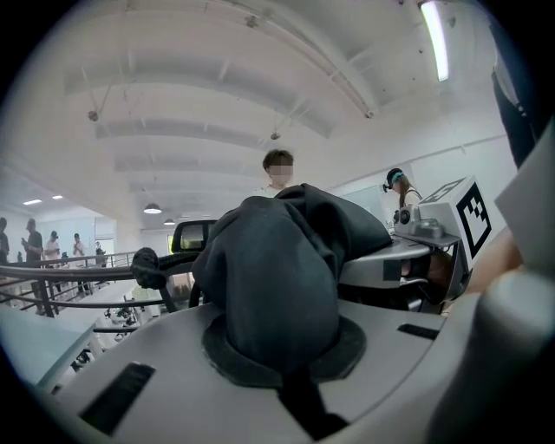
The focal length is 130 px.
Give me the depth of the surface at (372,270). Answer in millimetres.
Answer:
Around 108mm.
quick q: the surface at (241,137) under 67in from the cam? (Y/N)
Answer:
N.
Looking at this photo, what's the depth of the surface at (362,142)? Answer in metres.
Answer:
Around 2.563m.
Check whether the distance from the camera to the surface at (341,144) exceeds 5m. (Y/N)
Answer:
N.
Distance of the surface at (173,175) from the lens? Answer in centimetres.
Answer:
Around 368.4cm.
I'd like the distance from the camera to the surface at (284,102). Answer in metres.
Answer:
Around 2.117m.
